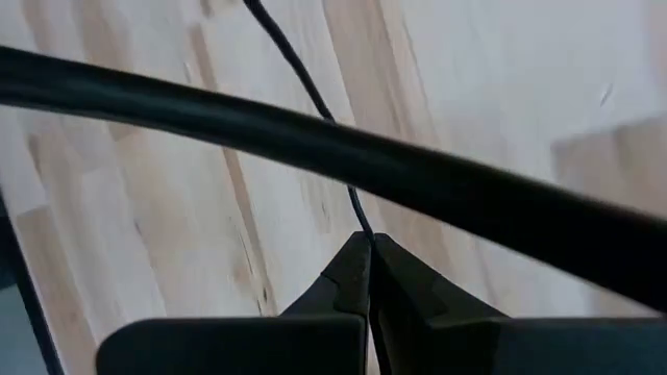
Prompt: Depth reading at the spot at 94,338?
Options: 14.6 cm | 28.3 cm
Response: 28.3 cm

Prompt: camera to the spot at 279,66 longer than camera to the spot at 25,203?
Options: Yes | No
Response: No

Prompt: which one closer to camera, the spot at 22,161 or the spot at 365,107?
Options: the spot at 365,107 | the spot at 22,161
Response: the spot at 365,107

